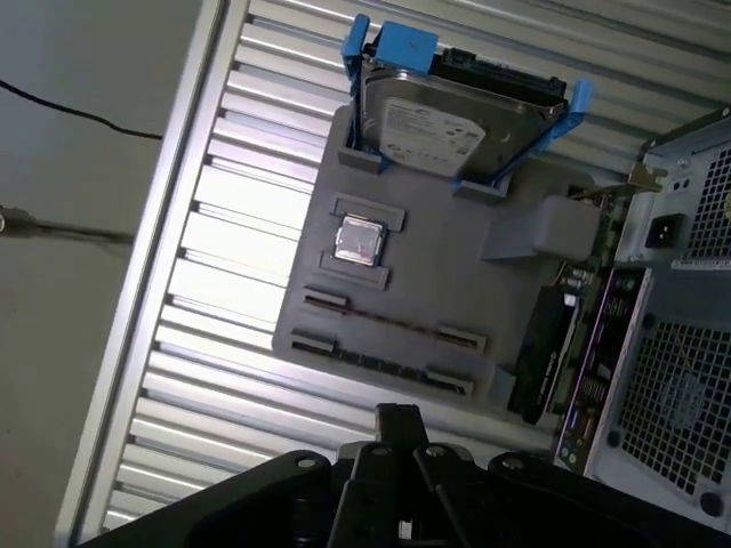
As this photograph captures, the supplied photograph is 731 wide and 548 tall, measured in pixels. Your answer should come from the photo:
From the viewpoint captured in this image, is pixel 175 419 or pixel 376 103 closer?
pixel 376 103

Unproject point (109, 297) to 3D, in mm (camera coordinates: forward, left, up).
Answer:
(1146, 659, -46)

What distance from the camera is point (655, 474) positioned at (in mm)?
253

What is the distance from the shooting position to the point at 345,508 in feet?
0.274

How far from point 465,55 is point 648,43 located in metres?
0.256

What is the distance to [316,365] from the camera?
0.360m

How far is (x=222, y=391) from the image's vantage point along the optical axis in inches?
14.47

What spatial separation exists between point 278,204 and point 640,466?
0.307 m

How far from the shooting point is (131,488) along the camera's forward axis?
369 mm

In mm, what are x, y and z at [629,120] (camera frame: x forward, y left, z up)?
(366, -216, 131)

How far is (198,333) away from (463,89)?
0.898 feet

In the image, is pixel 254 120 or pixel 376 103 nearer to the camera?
pixel 376 103

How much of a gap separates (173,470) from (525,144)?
36.0 centimetres

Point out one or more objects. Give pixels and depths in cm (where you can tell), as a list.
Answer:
- grey holder (457, 274): 35.9 cm
- green expansion card (576, 332)
- processor chip (359, 242): 34.6 cm
- ram (376, 361): 35.8 cm

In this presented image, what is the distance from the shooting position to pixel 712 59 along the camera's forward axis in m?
0.367

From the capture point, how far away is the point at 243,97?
0.363 metres

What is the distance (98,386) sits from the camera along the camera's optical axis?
36.2cm
